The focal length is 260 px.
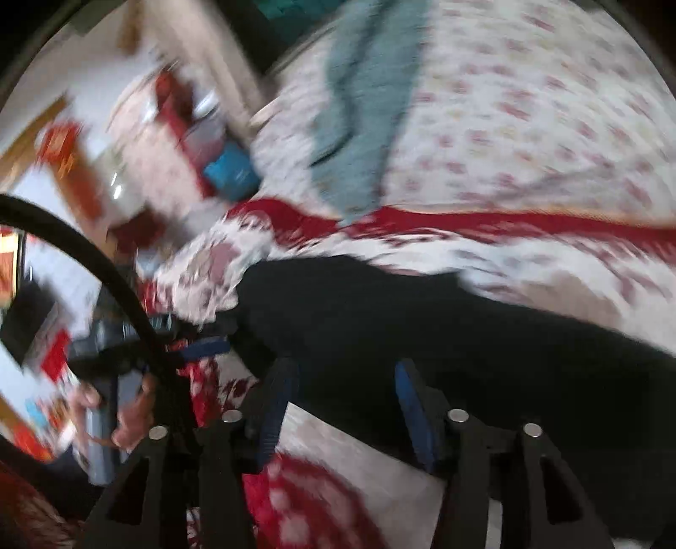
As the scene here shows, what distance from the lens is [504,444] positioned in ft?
0.195

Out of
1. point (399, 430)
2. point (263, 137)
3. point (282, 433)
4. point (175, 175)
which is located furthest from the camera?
point (175, 175)

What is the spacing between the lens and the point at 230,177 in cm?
99.1

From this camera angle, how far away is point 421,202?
1.474ft

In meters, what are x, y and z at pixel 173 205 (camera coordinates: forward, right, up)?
(1.343, -1.074, 0.608)

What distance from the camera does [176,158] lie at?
1.168m

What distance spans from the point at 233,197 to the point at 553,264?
4.179 feet

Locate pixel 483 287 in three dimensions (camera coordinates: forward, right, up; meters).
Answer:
(0.210, 0.129, 0.011)

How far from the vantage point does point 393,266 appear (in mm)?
306

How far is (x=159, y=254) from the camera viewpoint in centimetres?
128.6

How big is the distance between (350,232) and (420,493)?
406mm

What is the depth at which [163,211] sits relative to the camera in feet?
4.417

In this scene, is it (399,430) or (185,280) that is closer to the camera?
(399,430)

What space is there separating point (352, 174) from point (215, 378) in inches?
18.44

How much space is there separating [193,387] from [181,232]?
1.462 metres

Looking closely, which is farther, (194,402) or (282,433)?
(194,402)

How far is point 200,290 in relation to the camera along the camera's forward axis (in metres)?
0.559

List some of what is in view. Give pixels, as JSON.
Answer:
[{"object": "pants", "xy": [423, 321]}]
